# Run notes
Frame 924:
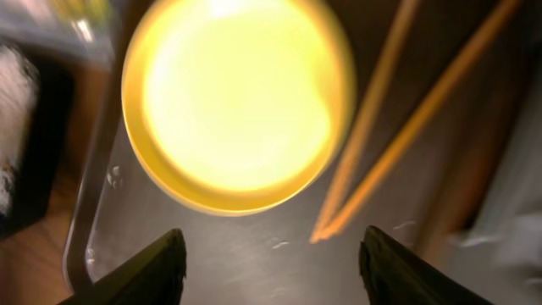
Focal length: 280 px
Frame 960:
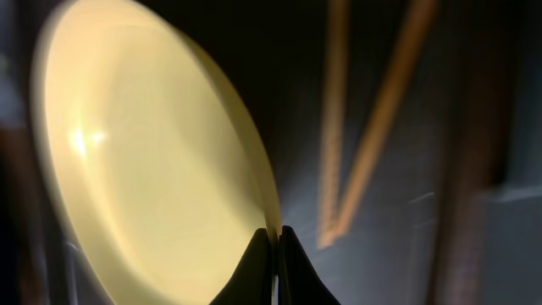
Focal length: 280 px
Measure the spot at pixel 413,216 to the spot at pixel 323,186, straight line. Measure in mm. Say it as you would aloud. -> Sixty-four millimetres
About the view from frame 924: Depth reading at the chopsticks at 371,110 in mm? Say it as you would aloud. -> Two hundred eleven millimetres
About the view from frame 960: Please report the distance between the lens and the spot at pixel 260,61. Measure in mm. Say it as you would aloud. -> One hundred eighty-five millimetres
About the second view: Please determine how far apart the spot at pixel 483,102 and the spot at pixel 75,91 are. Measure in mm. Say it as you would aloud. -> Two hundred fifty millimetres
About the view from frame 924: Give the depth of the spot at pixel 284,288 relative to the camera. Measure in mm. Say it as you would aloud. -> Two hundred thirty-seven millimetres
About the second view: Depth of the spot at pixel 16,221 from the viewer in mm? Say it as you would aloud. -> Two hundred thirty-eight millimetres
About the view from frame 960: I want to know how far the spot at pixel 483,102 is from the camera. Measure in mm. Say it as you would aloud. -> One hundred sixty-six millimetres
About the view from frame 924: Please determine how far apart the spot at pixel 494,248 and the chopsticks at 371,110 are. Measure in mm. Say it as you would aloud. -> One hundred thirty-four millimetres
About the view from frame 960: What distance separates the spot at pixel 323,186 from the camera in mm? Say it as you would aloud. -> One hundred ninety-two millimetres
